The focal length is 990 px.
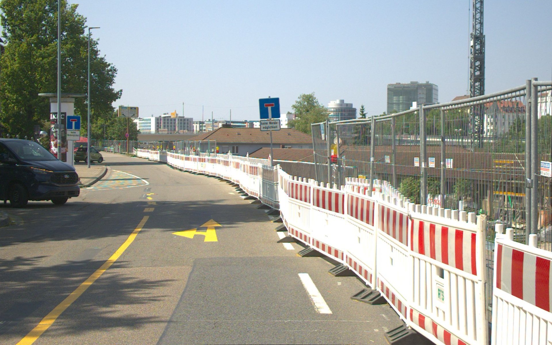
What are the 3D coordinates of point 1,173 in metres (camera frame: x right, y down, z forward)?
(-7.58, 0.14, 27.44)

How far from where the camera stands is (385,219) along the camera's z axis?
10016 millimetres

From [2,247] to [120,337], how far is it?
30.9 ft

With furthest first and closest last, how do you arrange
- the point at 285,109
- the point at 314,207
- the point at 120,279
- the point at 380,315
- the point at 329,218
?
the point at 285,109 > the point at 314,207 > the point at 329,218 > the point at 120,279 > the point at 380,315

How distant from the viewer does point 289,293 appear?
35.6ft

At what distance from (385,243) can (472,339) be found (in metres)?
3.85

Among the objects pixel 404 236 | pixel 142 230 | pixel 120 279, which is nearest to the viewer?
pixel 404 236

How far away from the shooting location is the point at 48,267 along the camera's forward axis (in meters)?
13.6

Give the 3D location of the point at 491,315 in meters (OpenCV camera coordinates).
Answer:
(1.27, 0.85, 5.78)

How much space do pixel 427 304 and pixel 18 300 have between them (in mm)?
4981

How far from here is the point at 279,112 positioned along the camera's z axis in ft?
93.3

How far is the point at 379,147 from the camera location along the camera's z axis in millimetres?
13240

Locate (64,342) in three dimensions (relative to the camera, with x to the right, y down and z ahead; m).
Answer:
(-1.74, 1.43, 8.19)

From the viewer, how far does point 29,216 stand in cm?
2401

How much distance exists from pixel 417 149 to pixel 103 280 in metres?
4.24

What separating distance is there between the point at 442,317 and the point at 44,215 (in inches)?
736

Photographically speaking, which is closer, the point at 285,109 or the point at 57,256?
the point at 57,256

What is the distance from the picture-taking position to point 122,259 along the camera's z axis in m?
14.5

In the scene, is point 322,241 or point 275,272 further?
point 322,241

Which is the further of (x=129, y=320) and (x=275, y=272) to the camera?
(x=275, y=272)

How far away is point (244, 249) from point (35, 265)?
333cm

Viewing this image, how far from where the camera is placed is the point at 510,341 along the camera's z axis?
5493 millimetres

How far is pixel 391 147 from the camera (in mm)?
12438
